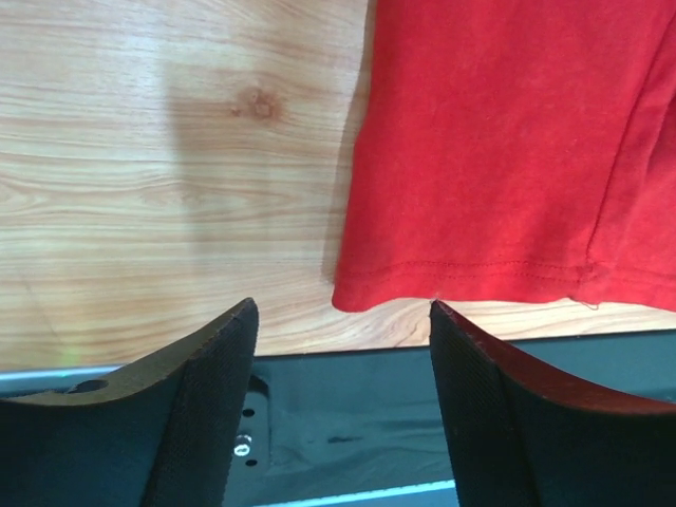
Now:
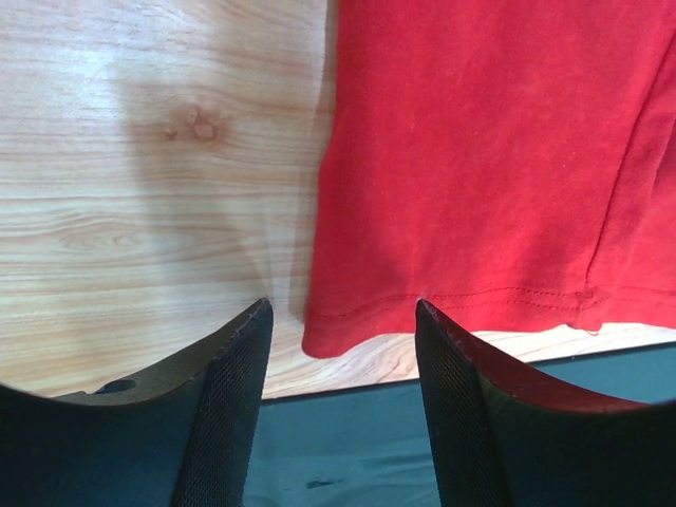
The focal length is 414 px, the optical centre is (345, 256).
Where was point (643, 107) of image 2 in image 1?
[638, 100]
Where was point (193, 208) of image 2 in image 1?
[249, 175]
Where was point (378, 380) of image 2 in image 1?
[396, 344]
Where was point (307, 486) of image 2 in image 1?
[329, 441]
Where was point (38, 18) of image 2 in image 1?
[146, 17]
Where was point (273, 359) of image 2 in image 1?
[305, 316]
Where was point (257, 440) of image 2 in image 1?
[287, 392]
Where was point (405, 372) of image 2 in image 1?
[421, 338]
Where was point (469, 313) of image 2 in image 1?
[480, 282]
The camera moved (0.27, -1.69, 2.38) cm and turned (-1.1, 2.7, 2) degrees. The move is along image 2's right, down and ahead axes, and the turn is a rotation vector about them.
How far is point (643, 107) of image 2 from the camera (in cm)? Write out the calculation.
In image 1: (638, 100)
Lens distortion: small
Without the rotation = (638, 100) rotated by (1.1, -2.7, -2) degrees = (606, 86)
Parallax in x = 606 - 643 = -37 px
Pixels from centre = 606 - 345 = 261 px
Depth = (focal length × move right - pixels from centre × move ahead) / parallax = (414 × 0.27 - 261 × 2.38) / (-37) = (111.78 - 621.18) / (-37) = -509.4 / (-37) = 13.8 cm
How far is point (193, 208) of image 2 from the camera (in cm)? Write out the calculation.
In image 1: (249, 175)
Lens distortion: small
Without the rotation = (249, 175) rotated by (1.1, -2.7, -2) degrees = (225, 169)
Parallax in y = 169 - 208 = -39 px
Pixels from centre = 169 - 256 = -87 px
Depth = (focal length × move down - pixels from centre × move ahead) / parallax = (414 × (-1.69) - (-87) × 2.38) / (-39) = (-699.66 - (-207.06)) / (-39) = -492.6 / (-39) = 12.6 cm
